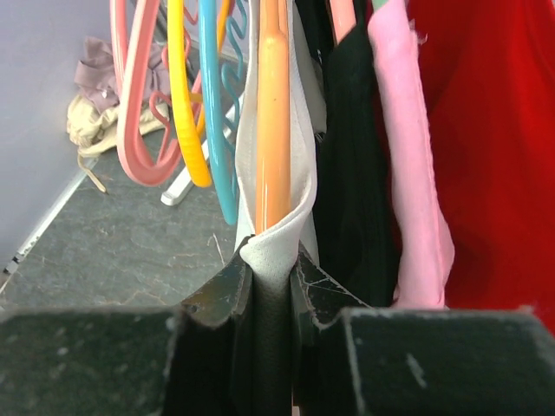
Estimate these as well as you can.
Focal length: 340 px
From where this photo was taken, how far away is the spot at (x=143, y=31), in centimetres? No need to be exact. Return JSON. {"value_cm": 24}
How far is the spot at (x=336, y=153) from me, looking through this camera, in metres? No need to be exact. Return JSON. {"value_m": 0.19}
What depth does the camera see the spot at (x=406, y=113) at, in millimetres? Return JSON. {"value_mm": 153}
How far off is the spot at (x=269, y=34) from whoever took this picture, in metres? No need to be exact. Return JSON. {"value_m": 0.12}
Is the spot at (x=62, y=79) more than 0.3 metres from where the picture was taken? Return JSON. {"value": true}
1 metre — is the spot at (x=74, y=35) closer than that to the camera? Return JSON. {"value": true}
